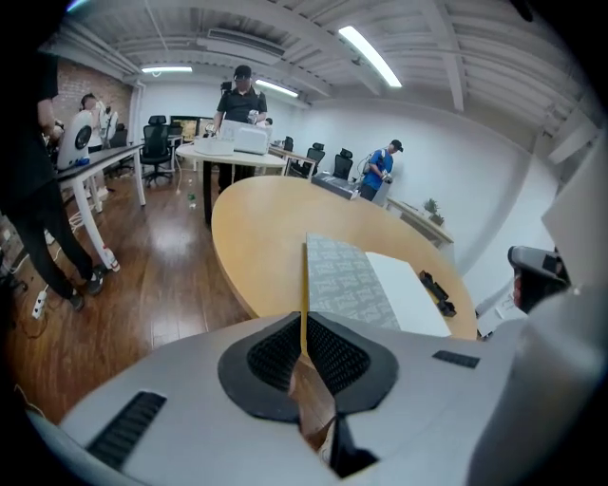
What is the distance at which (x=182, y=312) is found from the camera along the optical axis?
686mm

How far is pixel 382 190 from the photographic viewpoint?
105.40 inches

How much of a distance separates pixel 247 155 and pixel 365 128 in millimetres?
3053

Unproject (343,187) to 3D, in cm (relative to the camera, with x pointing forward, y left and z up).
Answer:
(75.5, -21.3, 30.9)

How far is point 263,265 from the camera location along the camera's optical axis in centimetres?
21.4

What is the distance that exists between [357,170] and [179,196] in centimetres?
353.0

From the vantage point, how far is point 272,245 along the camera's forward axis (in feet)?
0.85

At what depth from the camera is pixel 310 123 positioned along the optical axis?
393.7 cm

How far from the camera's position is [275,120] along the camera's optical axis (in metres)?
4.17

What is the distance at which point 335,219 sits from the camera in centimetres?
45.6

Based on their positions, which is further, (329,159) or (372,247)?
(329,159)

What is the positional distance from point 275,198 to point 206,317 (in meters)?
0.84

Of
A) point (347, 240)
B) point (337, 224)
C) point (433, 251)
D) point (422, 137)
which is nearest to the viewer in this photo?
point (347, 240)

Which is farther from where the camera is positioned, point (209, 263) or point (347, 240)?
point (209, 263)

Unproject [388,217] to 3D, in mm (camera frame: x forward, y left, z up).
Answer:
(739, -467, 142)

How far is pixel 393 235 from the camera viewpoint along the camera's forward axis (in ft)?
1.71

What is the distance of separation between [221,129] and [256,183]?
0.97 meters
